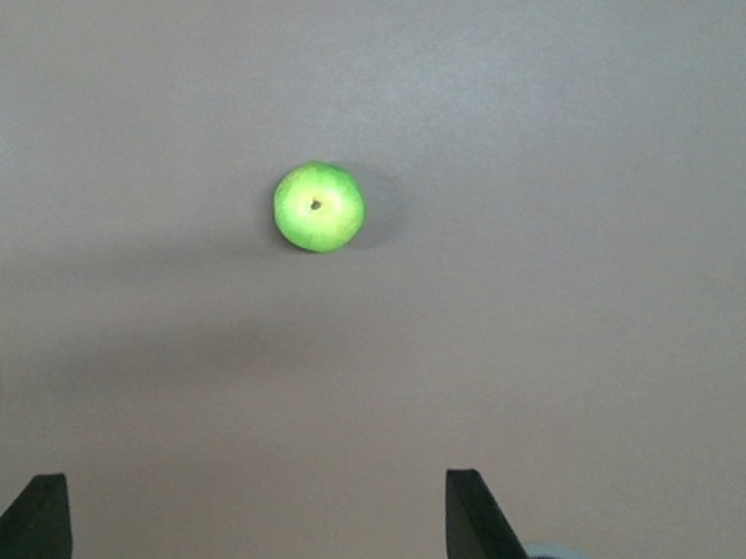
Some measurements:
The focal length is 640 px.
(1) In the direction the gripper is pointing, how far off is the apple?
Solution: 36.7 cm.
(2) how far left-right is the apple relative to the hand
Solution: Right by 3.0 cm.
(3) In the wrist camera, up or down from the end effector centerline, how far is the apple?
Solution: Up by 5.3 cm.
